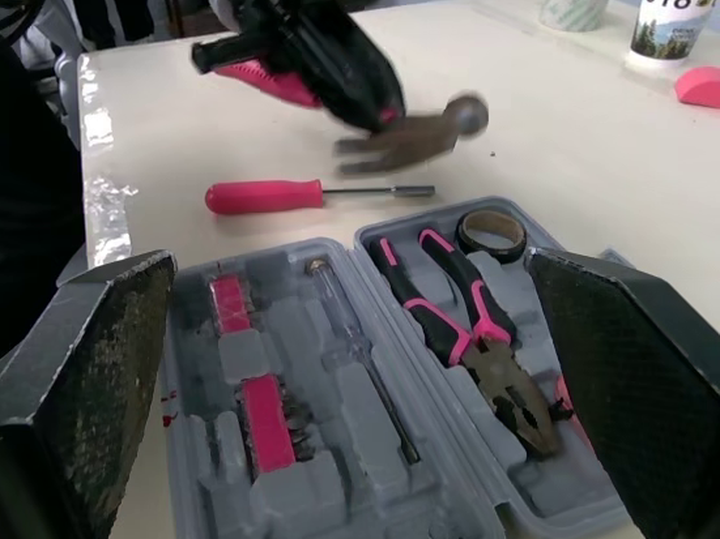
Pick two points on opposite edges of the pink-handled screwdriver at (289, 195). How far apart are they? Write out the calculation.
True span ≈ 17.0 cm
Edges: (205, 200), (433, 187)
Apparent span = √((433 - 205)² + (200 - 187)²) = 228 px
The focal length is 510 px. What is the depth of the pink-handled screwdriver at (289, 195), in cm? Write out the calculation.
Distance = focal length · true span / apparent span = 510 · 17.0 / 228 = 38.0 cm
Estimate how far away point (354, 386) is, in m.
0.246
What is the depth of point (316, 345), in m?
0.273
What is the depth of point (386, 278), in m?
0.301
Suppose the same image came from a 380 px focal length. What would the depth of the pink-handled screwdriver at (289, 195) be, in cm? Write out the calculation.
Distance = focal length · true span / apparent span = 380 · 17.0 / 228 = 28.3 cm
